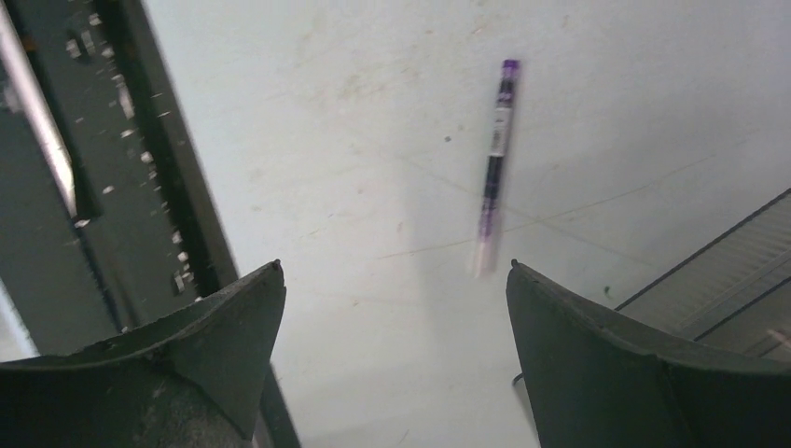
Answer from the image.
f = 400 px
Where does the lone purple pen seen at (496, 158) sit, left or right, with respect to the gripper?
right

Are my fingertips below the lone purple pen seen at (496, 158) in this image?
yes

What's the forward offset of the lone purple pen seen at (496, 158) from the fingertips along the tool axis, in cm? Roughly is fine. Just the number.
11

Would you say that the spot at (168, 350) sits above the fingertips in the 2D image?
no

